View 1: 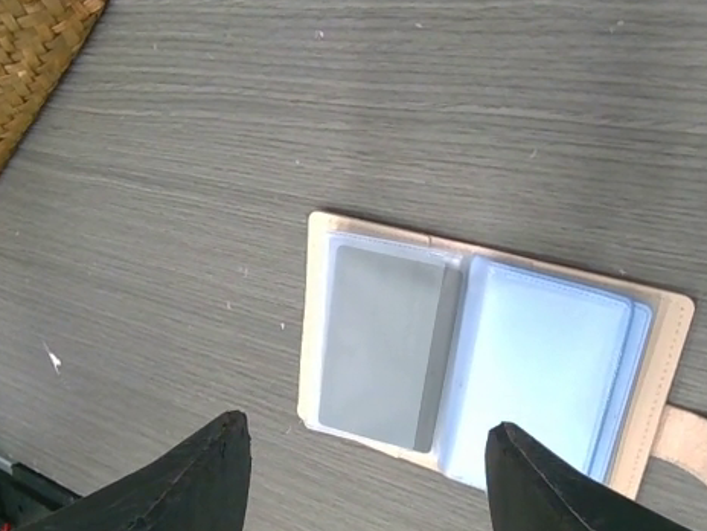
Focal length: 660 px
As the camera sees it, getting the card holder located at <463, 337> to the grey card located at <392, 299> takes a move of 0.029 m to the left, 0.016 m up and 0.004 m forward.
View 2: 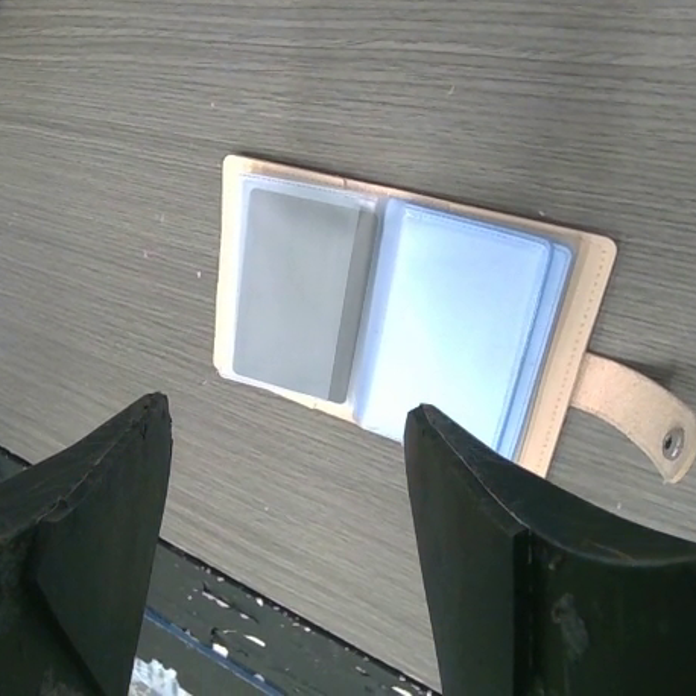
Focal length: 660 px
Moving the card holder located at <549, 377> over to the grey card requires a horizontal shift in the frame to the left.
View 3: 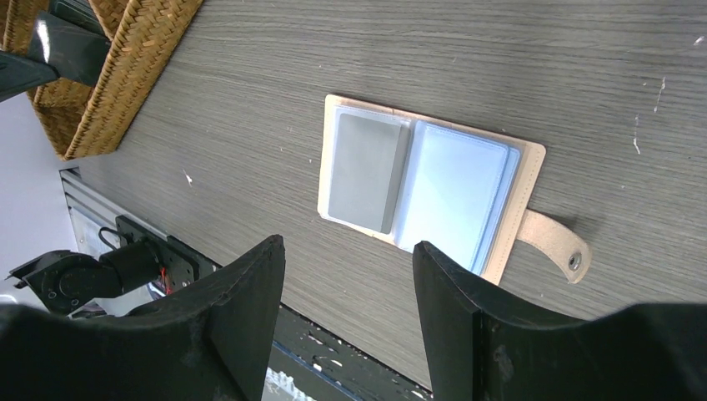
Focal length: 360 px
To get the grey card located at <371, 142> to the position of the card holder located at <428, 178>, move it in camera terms 0.038 m to the right, 0.028 m down and 0.012 m back.
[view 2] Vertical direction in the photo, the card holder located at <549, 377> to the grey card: up.
